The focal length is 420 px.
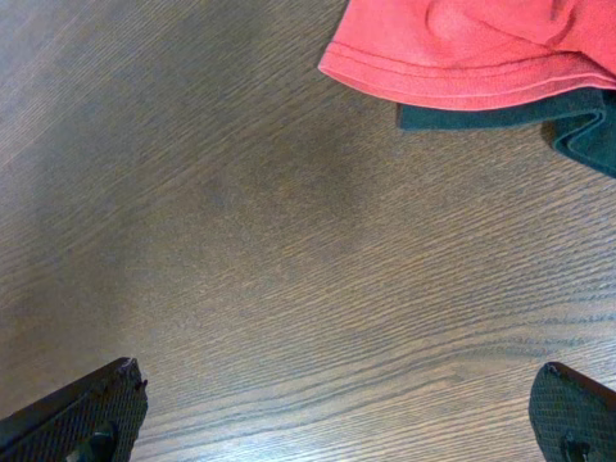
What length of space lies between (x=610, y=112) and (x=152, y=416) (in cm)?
34.2

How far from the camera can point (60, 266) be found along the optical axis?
351 mm

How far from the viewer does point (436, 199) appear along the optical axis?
8.57 inches

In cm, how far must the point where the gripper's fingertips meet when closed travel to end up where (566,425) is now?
4.7

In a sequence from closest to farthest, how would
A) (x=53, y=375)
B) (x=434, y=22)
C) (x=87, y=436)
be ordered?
(x=87, y=436) → (x=434, y=22) → (x=53, y=375)

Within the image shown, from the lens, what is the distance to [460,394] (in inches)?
8.50

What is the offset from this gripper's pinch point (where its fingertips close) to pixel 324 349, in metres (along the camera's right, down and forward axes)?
(0.003, 0.037, 0.155)

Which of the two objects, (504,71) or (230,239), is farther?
(230,239)

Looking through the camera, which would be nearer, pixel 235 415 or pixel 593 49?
pixel 593 49

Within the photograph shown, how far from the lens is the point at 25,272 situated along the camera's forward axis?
1.220ft

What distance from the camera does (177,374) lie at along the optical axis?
0.30 metres

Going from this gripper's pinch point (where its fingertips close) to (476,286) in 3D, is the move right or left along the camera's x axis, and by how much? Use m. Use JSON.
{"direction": "right", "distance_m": 0.081}

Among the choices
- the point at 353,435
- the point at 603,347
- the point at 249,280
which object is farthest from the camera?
the point at 249,280

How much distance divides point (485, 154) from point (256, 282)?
15.6cm

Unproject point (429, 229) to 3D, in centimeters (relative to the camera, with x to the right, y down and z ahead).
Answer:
(6.6, -0.1, 22.0)

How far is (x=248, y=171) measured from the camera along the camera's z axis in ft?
0.88

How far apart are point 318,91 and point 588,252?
0.547 feet

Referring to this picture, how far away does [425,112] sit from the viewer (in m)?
0.21

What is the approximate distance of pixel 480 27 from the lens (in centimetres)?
19.9

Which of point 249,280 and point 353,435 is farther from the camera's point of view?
point 249,280

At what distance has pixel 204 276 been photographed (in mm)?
287

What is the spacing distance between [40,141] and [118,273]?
13.6 cm

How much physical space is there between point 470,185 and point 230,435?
0.730 ft

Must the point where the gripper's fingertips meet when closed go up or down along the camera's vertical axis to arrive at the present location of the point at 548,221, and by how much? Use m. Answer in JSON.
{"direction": "up", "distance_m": 0.039}

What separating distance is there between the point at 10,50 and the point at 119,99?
0.447 feet

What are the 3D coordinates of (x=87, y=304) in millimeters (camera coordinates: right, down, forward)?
(-172, 58, 338)

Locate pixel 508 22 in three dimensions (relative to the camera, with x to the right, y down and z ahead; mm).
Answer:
(94, -97, 186)
